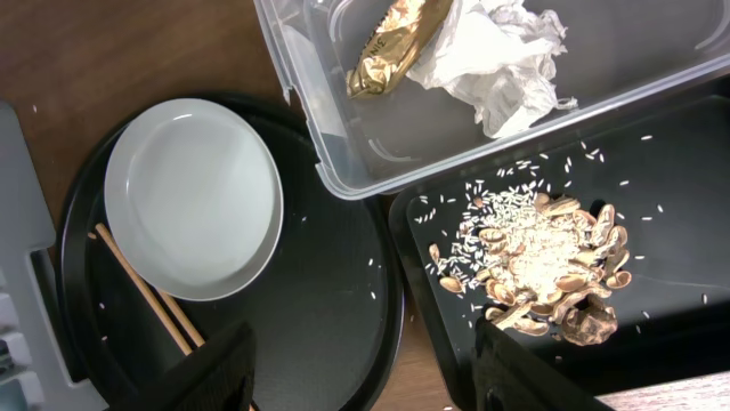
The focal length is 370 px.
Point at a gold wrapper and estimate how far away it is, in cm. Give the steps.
Position in the image: (392, 51)
Endpoints: (376, 30), (417, 59)
Apparent span = √((417 − 376)² + (59 − 30)²) = 50 px
Real span ≈ 3.9 cm
Depth = focal length × real span / apparent span = 370 × 3.9 / 50 = 28.9 cm
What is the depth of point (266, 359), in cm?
35.9
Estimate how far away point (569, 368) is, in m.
0.30
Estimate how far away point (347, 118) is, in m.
0.32
